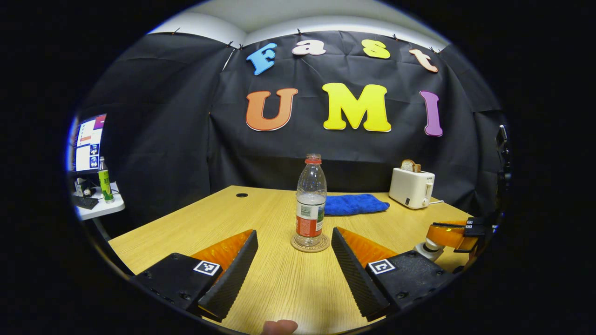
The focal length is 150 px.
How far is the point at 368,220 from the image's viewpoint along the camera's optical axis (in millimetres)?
396

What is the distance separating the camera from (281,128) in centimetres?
71.4

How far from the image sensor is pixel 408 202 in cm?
43.9

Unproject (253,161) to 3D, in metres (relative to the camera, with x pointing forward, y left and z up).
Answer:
(0.752, 0.230, 0.057)

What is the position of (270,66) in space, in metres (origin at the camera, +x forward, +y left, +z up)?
(0.724, 0.172, 0.766)

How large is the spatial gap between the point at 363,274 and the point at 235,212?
0.461m

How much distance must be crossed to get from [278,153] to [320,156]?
0.477m

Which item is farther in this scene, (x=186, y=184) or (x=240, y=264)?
(x=186, y=184)

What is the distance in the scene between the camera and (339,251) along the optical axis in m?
0.113

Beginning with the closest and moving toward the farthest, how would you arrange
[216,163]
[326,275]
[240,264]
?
[240,264] < [326,275] < [216,163]

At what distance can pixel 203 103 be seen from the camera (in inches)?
27.06

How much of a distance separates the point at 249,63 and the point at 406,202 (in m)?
1.296

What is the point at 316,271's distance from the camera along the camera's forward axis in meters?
0.202

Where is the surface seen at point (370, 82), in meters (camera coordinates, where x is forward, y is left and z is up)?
(0.606, -0.403, 0.554)

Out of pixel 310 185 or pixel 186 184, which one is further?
pixel 186 184

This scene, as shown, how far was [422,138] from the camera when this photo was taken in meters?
0.594

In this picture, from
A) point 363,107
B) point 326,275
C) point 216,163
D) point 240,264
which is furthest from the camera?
point 216,163

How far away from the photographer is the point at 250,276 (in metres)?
0.182

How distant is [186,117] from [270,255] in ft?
2.792

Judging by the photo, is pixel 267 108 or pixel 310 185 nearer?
pixel 310 185

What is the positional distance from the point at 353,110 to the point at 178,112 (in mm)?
925

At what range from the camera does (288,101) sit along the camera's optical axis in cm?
70.2

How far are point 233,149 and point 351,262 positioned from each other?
816 mm
